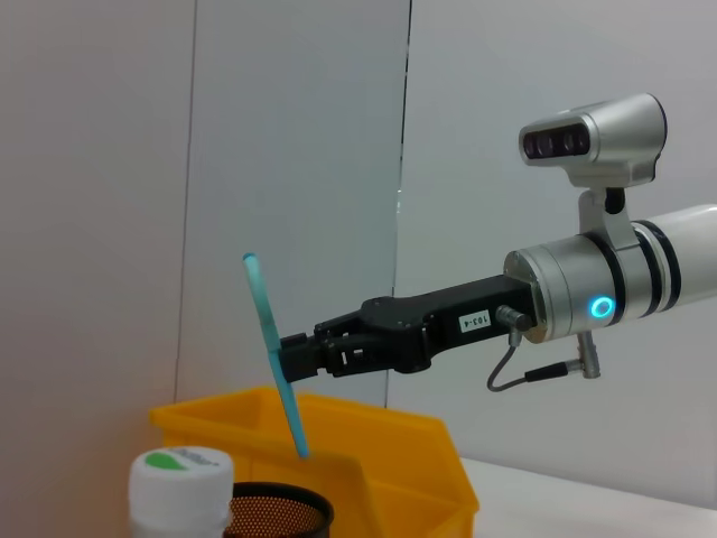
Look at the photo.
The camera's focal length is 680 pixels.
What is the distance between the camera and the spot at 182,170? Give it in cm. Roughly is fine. 58
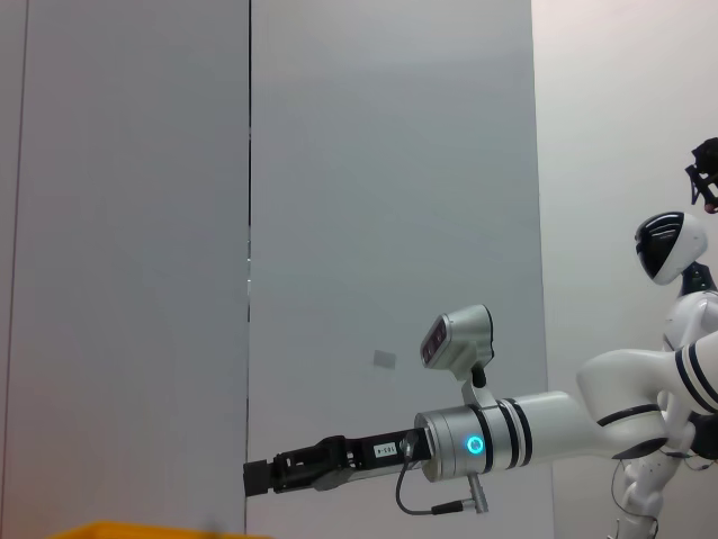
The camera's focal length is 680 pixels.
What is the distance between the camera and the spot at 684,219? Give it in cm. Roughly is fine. 200
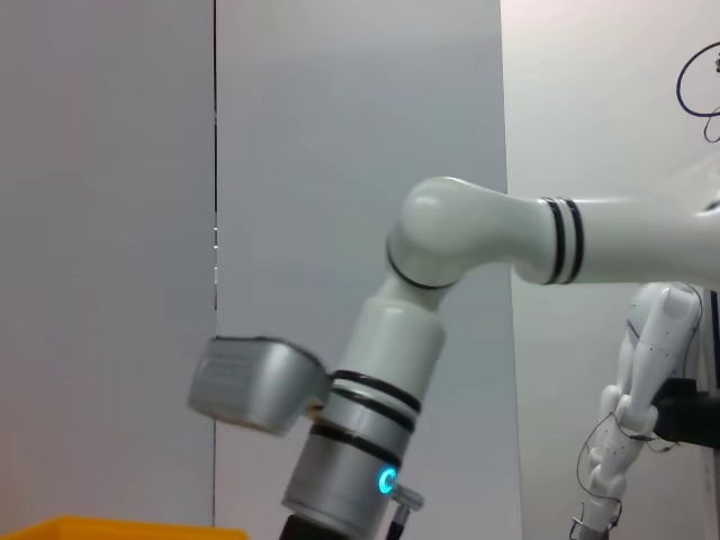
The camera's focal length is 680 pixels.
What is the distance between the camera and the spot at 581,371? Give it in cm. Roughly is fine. 244
